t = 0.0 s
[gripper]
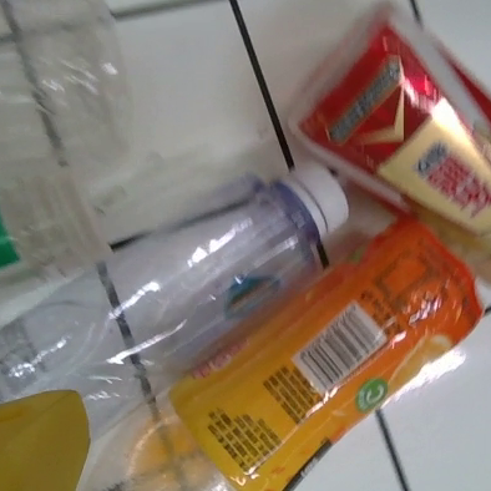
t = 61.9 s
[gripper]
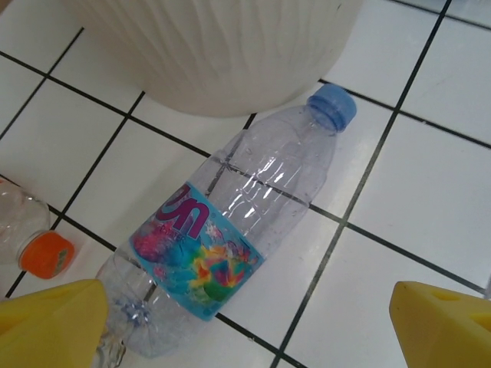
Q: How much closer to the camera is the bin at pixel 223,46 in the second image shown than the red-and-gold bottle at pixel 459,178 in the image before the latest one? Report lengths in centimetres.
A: 3.9 cm
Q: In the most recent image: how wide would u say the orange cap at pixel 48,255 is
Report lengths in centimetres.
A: 3.2 cm
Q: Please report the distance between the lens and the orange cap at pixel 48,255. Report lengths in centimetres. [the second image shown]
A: 20.9 cm
